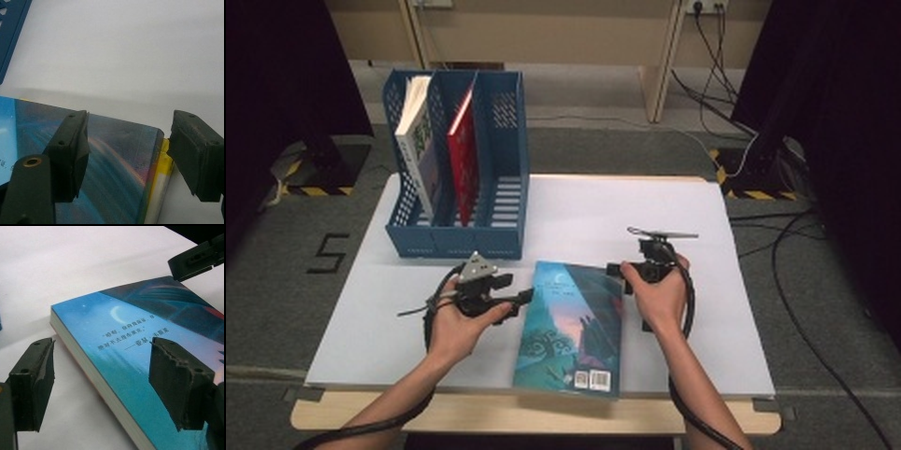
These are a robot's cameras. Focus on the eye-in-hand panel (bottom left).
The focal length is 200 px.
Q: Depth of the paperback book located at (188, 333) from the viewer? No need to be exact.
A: approximately 8in
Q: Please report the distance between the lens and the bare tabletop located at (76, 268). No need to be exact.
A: approximately 11in
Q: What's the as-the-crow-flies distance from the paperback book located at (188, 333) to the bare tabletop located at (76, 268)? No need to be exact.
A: approximately 7in
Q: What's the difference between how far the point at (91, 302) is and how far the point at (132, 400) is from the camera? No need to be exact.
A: approximately 2in
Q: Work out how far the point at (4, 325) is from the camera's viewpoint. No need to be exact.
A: approximately 7in
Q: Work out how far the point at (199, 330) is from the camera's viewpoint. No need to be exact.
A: approximately 8in
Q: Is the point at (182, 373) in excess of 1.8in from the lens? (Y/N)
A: Y
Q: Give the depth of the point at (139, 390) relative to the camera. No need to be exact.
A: approximately 5in
